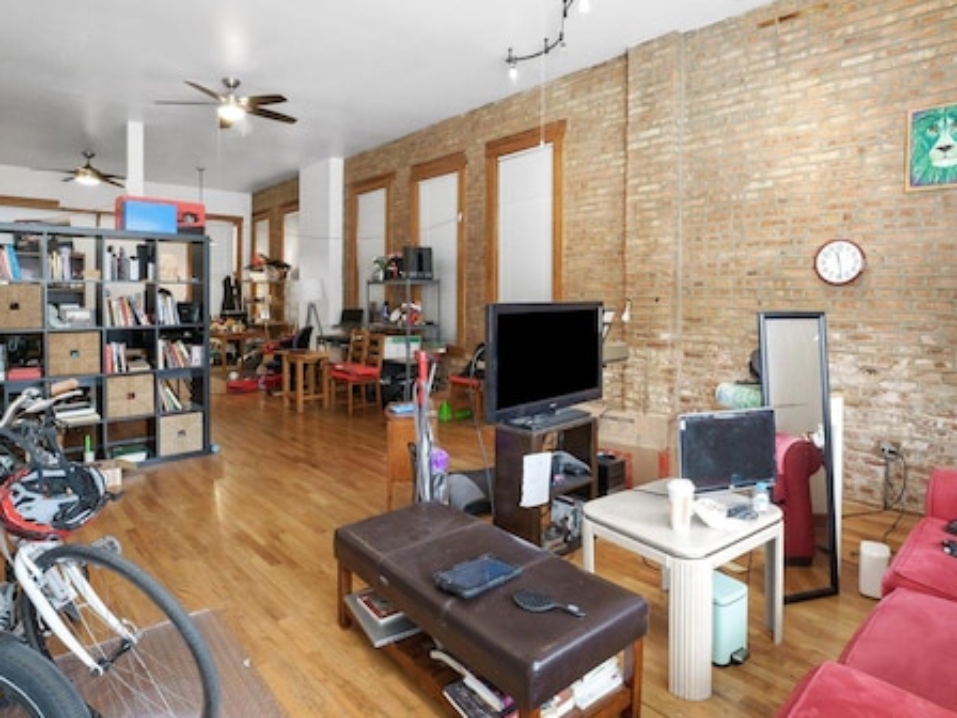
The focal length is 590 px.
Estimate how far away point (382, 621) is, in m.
2.113
